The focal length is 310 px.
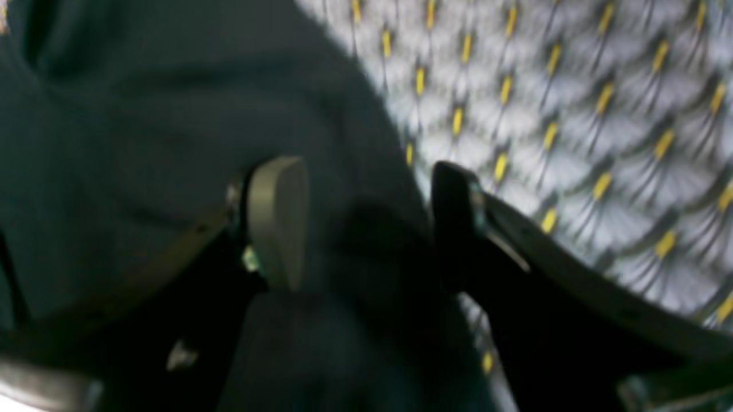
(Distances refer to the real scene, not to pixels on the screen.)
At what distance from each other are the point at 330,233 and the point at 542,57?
133 mm

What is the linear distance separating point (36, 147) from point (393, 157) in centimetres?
20.2

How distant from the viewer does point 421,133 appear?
0.151 metres

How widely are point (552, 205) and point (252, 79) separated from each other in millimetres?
161

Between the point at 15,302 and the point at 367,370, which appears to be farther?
the point at 15,302

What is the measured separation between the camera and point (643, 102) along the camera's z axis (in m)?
0.139

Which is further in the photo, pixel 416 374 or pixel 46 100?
pixel 46 100

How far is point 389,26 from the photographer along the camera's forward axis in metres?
0.167

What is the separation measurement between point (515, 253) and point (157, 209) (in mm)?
164

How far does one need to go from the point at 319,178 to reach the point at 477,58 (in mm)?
99

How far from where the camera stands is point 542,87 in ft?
0.488

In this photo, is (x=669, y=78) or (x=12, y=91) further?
(x=12, y=91)

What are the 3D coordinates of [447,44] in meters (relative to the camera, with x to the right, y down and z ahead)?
(0.041, -0.083, 0.161)

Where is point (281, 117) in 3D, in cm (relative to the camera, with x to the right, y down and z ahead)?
(-4.4, -4.6, 16.2)

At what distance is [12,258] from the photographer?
16.1cm

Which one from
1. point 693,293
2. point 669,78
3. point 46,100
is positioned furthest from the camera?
point 46,100

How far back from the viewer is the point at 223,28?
18.0 centimetres

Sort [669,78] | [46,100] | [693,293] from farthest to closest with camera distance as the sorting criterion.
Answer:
[46,100], [669,78], [693,293]

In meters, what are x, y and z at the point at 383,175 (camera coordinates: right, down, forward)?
(0.008, -0.015, 0.148)

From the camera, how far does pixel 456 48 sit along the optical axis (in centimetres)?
16.0

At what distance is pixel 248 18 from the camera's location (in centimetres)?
18.0

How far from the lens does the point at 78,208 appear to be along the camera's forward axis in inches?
6.42

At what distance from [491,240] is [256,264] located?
62 millimetres
